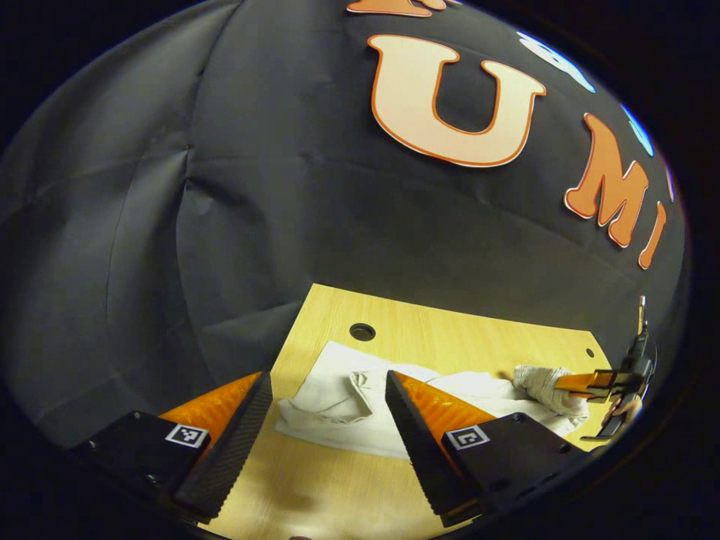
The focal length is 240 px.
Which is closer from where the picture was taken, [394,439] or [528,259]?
[394,439]

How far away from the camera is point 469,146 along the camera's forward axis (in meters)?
0.280

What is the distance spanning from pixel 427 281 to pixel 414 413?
41.5 centimetres

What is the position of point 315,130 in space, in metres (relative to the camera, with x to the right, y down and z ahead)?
(-0.058, -0.235, 0.295)

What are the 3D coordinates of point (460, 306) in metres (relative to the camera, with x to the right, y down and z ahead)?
(0.247, 0.098, 0.546)

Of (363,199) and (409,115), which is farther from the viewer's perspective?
(363,199)

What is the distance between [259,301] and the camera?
0.498 meters

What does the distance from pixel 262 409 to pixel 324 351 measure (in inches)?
12.09

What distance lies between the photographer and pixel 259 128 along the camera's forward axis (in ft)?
0.911

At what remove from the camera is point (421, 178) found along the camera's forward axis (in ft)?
1.113

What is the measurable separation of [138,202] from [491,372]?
76.5 centimetres

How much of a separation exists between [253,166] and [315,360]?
0.384 m

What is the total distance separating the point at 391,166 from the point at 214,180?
0.285m

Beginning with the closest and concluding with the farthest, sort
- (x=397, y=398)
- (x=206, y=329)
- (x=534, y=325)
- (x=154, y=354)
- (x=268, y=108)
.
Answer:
1. (x=397, y=398)
2. (x=268, y=108)
3. (x=154, y=354)
4. (x=206, y=329)
5. (x=534, y=325)

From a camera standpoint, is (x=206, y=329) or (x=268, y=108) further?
(x=206, y=329)

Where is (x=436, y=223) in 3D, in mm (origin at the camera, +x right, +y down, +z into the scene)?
(131, -90, 389)

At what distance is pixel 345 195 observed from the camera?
1.222 feet

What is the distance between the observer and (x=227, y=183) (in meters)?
0.325

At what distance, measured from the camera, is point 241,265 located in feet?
1.415

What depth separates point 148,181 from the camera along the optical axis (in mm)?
244

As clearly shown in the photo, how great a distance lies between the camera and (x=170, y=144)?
233 mm

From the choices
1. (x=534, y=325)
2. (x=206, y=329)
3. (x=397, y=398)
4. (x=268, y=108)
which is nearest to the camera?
(x=397, y=398)

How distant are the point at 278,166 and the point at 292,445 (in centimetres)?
46.7
